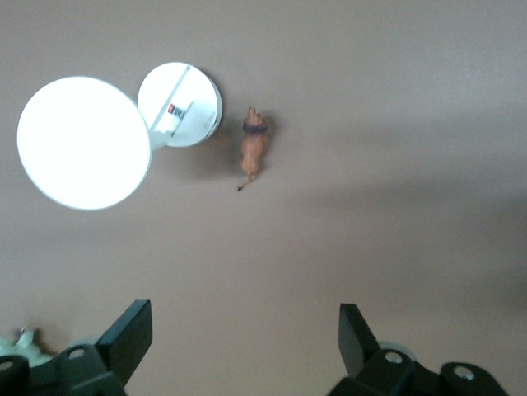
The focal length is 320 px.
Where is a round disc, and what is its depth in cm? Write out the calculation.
Pixel: (85, 152)
Opposite edges: (52, 82), (113, 204)
Size in pixels = sqrt((113 - 52)^2 + (204 - 82)^2) = 136 px
Real size: about 11.7 cm
Distance = focal length * real size / size in pixels = 320 * 11.7 / 136 = 27.5 cm
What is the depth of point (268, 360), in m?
0.58
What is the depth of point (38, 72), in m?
0.49
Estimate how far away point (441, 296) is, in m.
0.54
